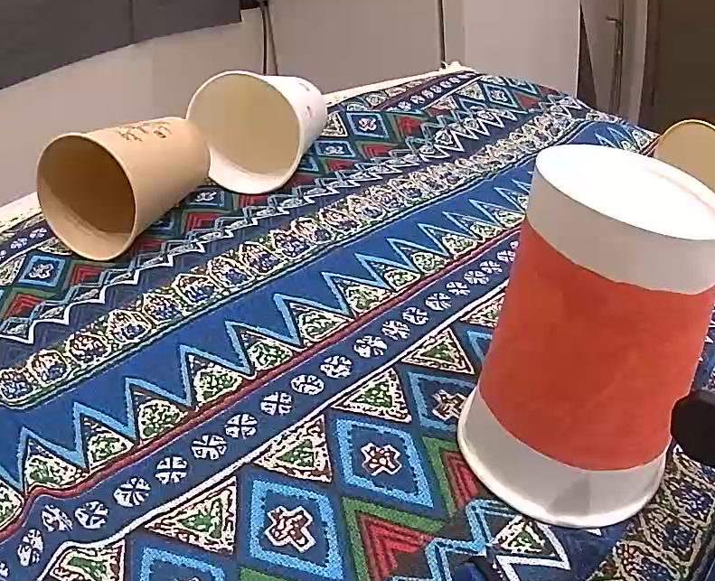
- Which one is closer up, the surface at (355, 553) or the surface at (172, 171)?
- It's the surface at (355, 553).
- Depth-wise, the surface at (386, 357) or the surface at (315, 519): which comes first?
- The surface at (315, 519), by the look of it.
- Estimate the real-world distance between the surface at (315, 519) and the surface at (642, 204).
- It comes to 121 mm.
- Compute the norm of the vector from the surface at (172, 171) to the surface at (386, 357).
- Estimated: 158 mm.
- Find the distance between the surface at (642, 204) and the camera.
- Roughly 117 mm from the viewpoint.
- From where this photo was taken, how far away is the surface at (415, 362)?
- 207 mm, roughly.
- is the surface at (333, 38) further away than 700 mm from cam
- yes
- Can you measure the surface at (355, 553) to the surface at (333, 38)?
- Close to 1060 mm.
